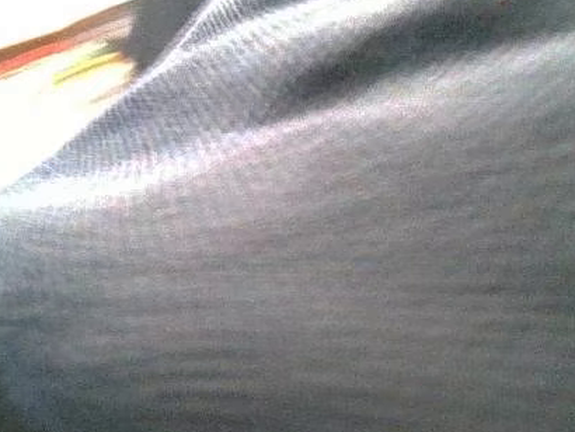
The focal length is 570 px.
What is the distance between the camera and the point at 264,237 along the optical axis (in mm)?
62

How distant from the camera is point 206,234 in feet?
0.206

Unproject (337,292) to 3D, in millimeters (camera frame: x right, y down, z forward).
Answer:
(5, 8, 59)

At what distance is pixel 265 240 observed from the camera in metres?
0.062

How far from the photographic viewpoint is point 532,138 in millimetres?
60

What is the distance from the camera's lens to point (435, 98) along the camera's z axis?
0.064m

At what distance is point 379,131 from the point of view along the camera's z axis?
0.209 feet

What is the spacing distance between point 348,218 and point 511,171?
0.018 metres

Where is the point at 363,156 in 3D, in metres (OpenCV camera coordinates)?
(0.008, -0.007, 0.063)

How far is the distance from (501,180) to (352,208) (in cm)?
1.6

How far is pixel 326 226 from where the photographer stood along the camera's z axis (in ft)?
0.205

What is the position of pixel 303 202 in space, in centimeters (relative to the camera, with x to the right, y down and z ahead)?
(0.2, -0.1, 6.3)

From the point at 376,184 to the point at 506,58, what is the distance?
0.020m

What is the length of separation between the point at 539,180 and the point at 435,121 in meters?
0.012

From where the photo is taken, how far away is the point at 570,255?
0.057 meters

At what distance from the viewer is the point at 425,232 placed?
62 mm

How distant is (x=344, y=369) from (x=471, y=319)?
0.014 meters
